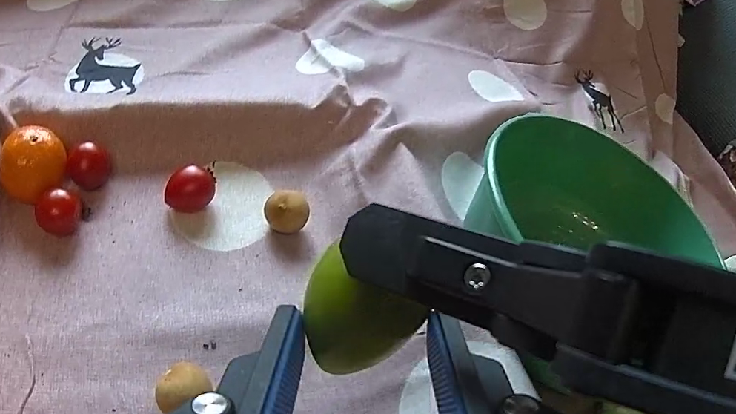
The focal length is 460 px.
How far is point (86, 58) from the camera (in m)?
0.315
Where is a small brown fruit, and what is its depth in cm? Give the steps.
Location: (284, 212)
Edges: (263, 212), (310, 212)
Apparent span = 310 - 263 = 47 px
Physical span ≈ 2.7 cm
Depth = focal length · physical span / apparent span = 460 · 2.7 / 47 = 26.4 cm
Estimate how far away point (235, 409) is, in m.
0.078
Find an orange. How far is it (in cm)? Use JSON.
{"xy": [32, 163], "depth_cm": 20.1}
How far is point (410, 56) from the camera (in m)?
0.463
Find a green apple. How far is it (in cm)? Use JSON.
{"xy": [351, 328], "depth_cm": 10.8}
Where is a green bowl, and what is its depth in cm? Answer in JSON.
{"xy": [585, 203], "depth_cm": 33.4}
